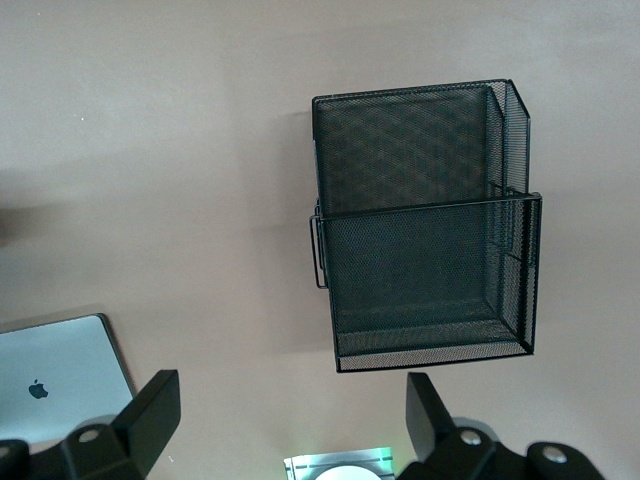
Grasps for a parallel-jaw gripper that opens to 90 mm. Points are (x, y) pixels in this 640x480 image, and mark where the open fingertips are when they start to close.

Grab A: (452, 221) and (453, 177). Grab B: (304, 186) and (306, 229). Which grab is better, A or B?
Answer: A

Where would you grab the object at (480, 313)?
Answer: [[445, 217], [451, 182]]

